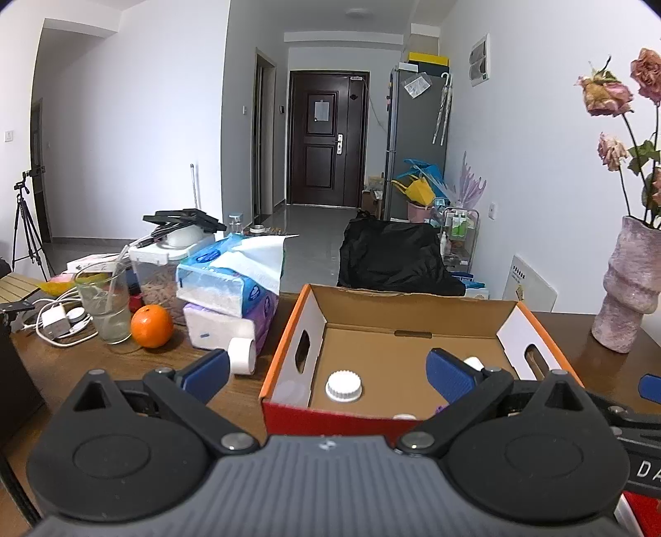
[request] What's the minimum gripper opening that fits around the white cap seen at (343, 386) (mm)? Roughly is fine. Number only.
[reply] 40
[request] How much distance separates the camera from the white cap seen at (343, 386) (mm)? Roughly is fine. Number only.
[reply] 329
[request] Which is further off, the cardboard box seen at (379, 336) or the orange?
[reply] cardboard box
